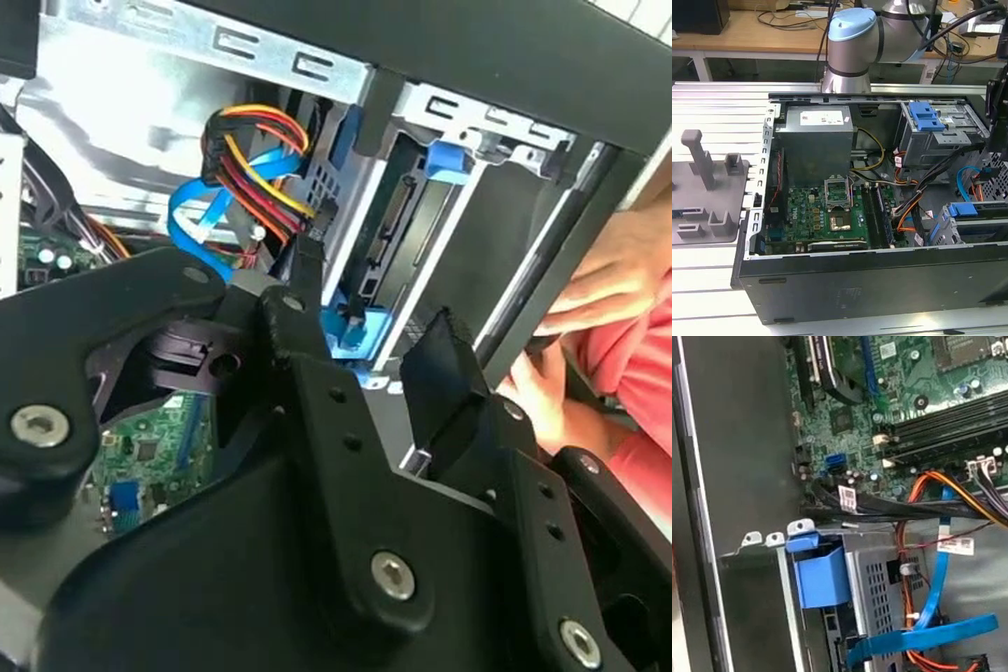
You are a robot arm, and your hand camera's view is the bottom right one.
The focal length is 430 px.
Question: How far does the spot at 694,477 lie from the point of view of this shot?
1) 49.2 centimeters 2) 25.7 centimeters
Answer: 2)

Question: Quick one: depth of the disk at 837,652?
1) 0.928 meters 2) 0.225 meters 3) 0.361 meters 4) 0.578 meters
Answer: 2)

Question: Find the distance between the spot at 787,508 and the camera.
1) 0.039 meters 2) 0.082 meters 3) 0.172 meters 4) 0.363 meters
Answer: 4)

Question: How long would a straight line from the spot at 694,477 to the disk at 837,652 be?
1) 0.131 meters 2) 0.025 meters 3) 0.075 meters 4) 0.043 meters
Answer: 1)

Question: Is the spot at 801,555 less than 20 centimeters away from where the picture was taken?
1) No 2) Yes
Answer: 1)

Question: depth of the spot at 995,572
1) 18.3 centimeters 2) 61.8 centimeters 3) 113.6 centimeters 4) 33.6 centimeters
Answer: 4)

